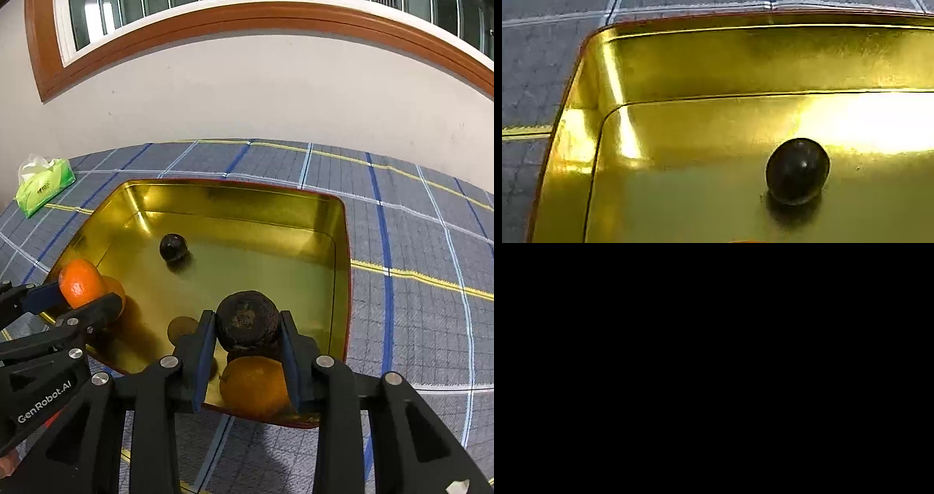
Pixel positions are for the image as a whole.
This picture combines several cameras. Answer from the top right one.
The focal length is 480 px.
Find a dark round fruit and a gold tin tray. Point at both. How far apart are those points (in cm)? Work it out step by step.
Dark round fruit: at (797, 170), depth ~ 18.3 cm
Gold tin tray: at (810, 23), depth ~ 20.4 cm
Gap across the image ~ 6.8 cm
Depth gap = 20.4 - 18.3 = 2.1 cm
Total distance = sqrt(gap across the image**2 + depth gap**2) = sqrt(6.8**2 + 2.1**2) = 7.1 cm
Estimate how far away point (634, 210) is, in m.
0.196
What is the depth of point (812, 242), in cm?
18.7
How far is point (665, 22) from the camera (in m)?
0.196
